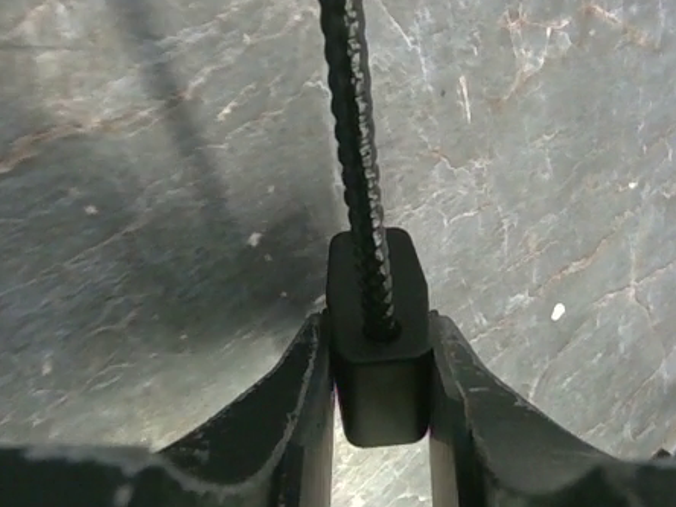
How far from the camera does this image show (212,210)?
0.129 m

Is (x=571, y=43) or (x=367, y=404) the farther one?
(x=571, y=43)

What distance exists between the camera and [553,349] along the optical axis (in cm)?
23.9

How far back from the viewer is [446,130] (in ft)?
0.533

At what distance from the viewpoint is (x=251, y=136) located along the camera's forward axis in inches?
5.06

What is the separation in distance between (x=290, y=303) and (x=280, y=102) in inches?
1.77

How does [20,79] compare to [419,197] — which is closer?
[20,79]

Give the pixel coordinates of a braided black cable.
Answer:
(347, 66)

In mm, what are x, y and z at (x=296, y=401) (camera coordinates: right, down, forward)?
(-6, 21, 95)

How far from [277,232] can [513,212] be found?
84mm

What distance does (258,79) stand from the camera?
12.5cm

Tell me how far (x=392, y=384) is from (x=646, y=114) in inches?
6.35

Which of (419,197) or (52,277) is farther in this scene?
(419,197)

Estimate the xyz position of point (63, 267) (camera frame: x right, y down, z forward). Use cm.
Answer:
(-4.6, 0.2, 11.5)

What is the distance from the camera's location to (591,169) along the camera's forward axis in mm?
213

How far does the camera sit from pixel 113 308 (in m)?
0.123

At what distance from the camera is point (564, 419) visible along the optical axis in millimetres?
266
